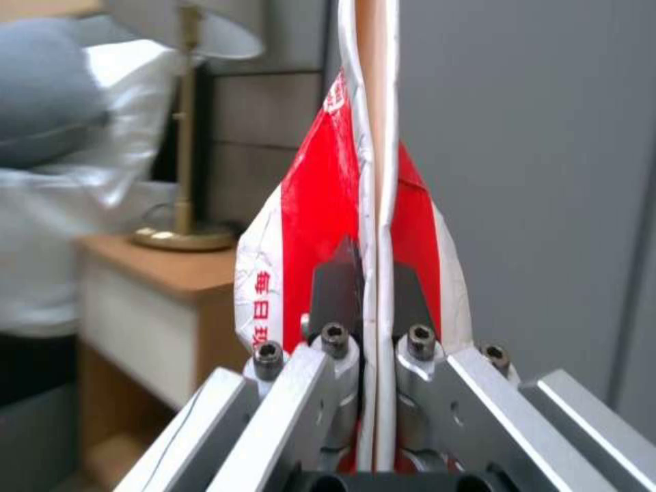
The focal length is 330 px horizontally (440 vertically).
* **farther item, pixel (60,48) vs the cup @ (307,226):** pixel (60,48)
* **nearer the camera, pixel (39,257) or pixel (235,351):** pixel (235,351)
* **distance from camera to pixel (609,44):** 16.6 in
* **depth order pixel (211,195) vs pixel (441,84) - farther:** pixel (211,195)
